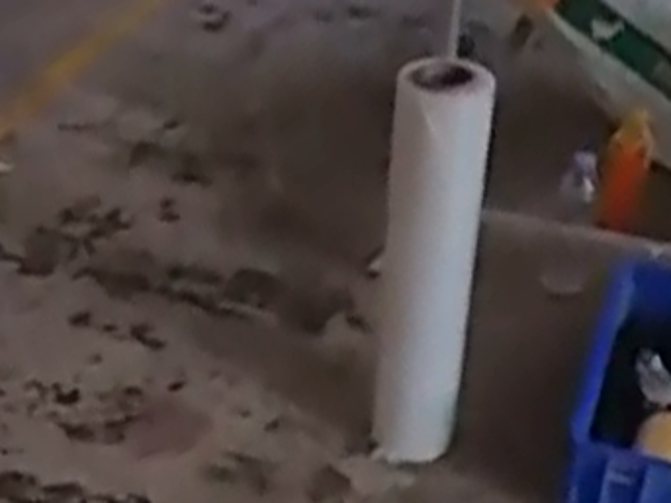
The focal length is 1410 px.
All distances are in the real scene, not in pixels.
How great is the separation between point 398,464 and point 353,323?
35.1 centimetres

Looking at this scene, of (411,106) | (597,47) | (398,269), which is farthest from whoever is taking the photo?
(597,47)

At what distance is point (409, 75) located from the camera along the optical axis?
158.5 centimetres

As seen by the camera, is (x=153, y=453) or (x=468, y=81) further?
(x=153, y=453)

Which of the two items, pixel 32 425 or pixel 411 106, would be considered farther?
pixel 32 425

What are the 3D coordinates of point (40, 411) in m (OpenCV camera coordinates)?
(-0.405, 0.221, 1.909)

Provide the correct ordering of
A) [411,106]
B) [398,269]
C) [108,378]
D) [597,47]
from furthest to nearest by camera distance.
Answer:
[597,47]
[108,378]
[398,269]
[411,106]

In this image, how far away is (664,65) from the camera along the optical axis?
102.98 inches

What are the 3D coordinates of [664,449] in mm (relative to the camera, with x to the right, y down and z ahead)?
(393, 239, 1762)

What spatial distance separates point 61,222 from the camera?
2481 millimetres

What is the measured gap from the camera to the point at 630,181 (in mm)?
2345

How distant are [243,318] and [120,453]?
0.998ft

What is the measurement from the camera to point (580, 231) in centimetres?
214.5

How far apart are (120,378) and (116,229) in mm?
439

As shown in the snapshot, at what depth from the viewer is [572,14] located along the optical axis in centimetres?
255.3

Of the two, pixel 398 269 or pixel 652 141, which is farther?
pixel 652 141

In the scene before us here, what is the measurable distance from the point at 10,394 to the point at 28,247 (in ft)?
1.516

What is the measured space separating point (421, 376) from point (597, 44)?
0.957 m

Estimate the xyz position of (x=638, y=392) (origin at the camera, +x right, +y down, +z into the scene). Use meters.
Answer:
(0.364, 0.171, 1.767)

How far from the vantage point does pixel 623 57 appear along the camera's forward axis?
8.482ft

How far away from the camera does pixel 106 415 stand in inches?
75.01

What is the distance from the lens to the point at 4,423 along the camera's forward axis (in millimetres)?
1887

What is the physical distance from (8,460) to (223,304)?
40.8cm
